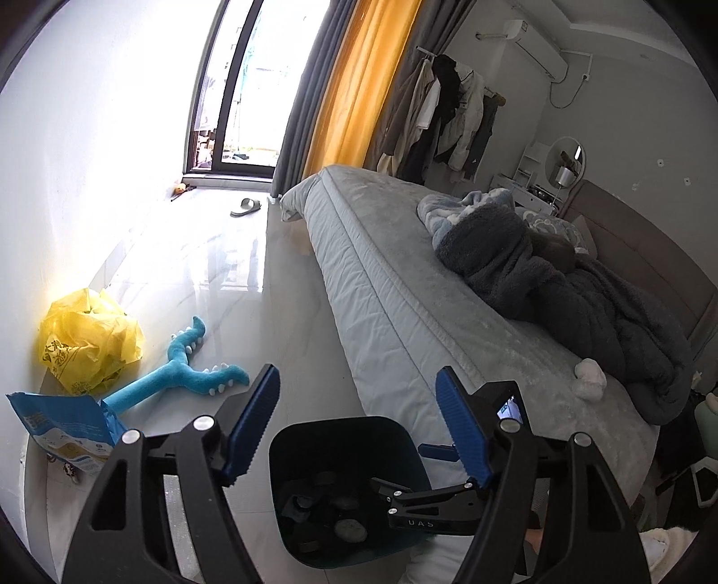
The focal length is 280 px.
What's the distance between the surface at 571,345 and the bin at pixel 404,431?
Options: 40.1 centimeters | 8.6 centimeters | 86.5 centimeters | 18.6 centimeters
40.1 centimeters
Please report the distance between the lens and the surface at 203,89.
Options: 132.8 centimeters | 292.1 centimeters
132.8 centimeters
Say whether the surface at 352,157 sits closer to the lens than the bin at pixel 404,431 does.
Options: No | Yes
No
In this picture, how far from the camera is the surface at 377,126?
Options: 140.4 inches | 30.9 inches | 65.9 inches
65.9 inches
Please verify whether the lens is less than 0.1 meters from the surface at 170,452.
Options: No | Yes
Yes
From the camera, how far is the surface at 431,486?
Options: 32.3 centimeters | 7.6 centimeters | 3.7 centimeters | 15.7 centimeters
32.3 centimeters
